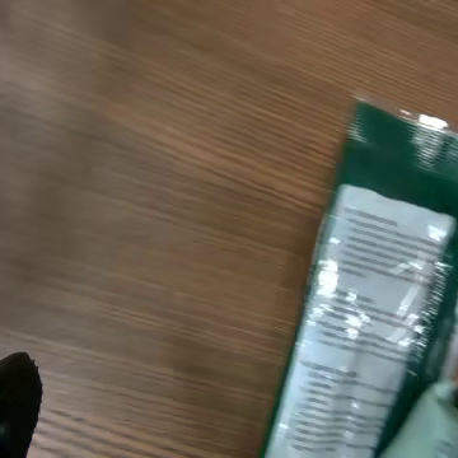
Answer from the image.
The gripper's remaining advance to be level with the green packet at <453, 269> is 9 centimeters.
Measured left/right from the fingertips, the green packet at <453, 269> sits 9 centimeters to the right.
